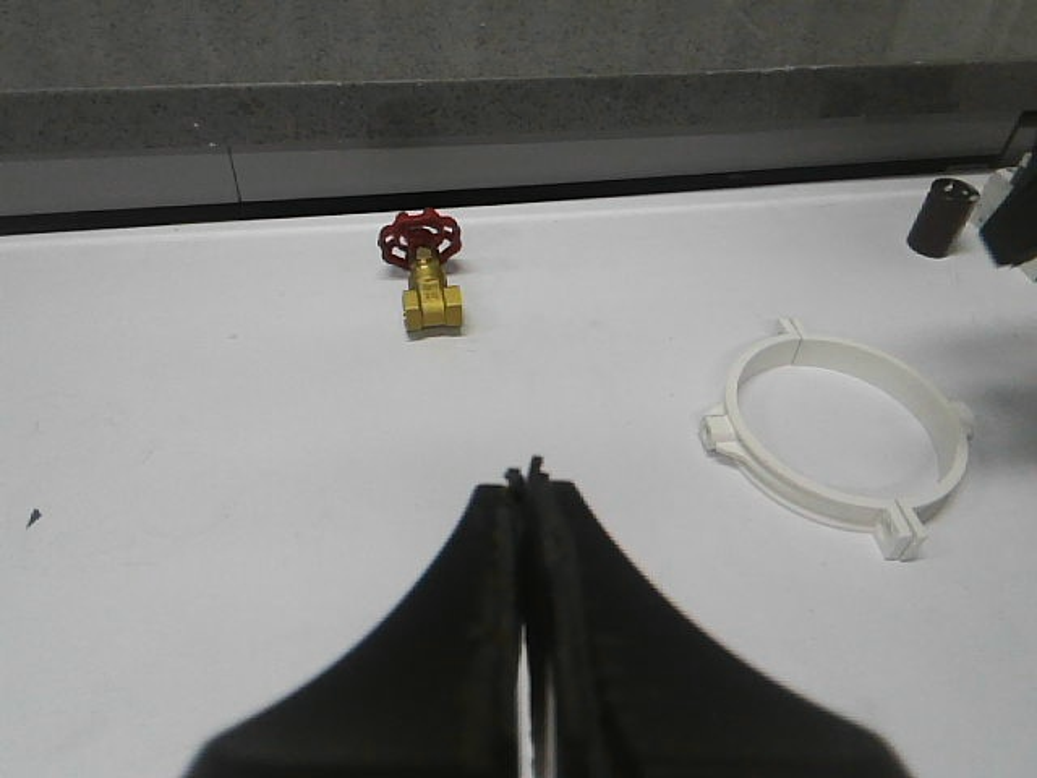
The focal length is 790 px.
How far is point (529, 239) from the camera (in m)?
0.547
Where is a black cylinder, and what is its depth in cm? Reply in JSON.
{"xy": [948, 203], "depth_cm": 52.6}
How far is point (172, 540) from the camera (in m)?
0.365
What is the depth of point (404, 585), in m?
0.354
